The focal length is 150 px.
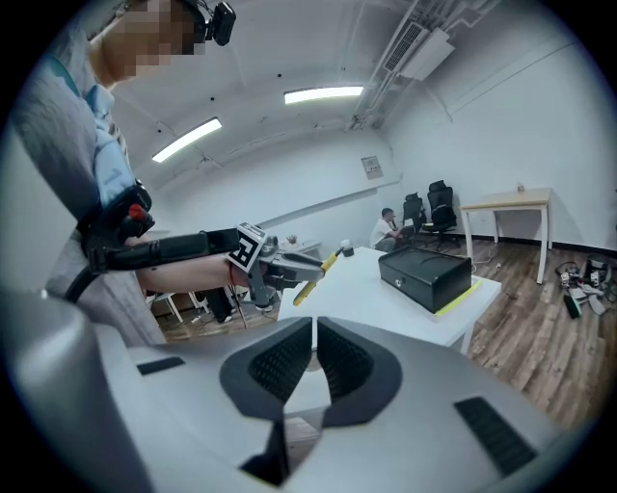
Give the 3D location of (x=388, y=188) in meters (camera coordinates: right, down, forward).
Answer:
(1.842, -1.388, 3.209)

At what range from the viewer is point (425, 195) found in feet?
8.61

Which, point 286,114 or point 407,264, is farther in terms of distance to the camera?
point 286,114

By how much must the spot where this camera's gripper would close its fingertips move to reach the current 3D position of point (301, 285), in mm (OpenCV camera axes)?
(-54, 153, 622)

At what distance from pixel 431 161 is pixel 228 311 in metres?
4.78

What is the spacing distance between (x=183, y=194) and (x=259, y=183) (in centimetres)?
192.2

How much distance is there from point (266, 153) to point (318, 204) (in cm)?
161.8

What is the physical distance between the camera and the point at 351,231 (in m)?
3.26

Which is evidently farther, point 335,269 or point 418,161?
point 418,161

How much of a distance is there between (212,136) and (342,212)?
10.057 feet

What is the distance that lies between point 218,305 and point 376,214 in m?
3.79

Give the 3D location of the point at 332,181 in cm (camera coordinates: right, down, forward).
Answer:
(41.2, -139.7, 304.8)

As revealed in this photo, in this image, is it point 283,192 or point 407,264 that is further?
point 283,192

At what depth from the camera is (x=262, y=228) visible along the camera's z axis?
3.06 metres

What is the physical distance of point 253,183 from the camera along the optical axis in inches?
112.59

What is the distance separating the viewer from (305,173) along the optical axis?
2.96 m

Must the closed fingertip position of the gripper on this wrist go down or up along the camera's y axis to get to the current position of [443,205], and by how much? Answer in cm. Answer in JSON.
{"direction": "up", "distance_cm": 70.4}

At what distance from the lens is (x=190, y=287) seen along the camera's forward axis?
9.00 inches

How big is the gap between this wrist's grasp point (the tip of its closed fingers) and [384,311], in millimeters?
326

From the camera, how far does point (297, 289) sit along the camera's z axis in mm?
694

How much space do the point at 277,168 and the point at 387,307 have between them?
10.700 ft

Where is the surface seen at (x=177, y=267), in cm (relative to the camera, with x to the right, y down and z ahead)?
(-25.3, 4.1, 21.5)

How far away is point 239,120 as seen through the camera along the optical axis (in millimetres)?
1972

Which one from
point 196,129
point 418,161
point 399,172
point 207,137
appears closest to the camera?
point 196,129

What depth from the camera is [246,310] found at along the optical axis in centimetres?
243.0

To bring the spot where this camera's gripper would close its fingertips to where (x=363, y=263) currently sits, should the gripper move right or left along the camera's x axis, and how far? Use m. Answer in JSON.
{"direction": "right", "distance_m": 0.269}

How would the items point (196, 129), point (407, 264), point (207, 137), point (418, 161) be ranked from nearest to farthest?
point (407, 264) < point (196, 129) < point (207, 137) < point (418, 161)
